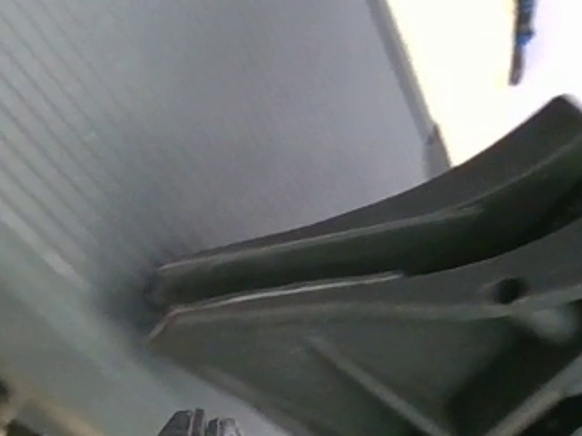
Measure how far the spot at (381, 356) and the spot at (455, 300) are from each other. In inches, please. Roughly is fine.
1 in.
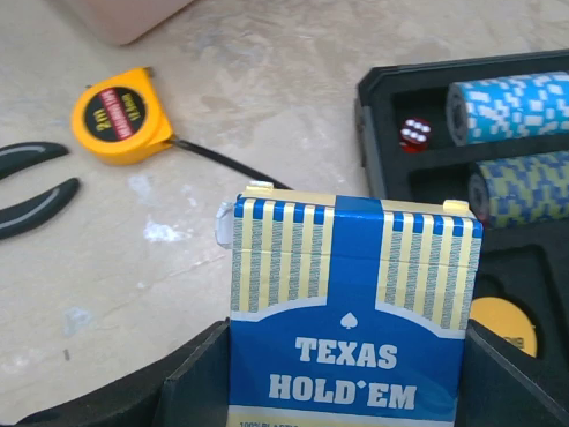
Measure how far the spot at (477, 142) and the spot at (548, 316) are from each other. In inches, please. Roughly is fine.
4 in.
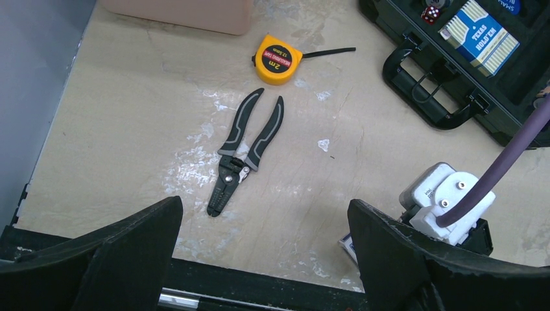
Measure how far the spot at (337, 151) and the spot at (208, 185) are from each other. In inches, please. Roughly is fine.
7 in.
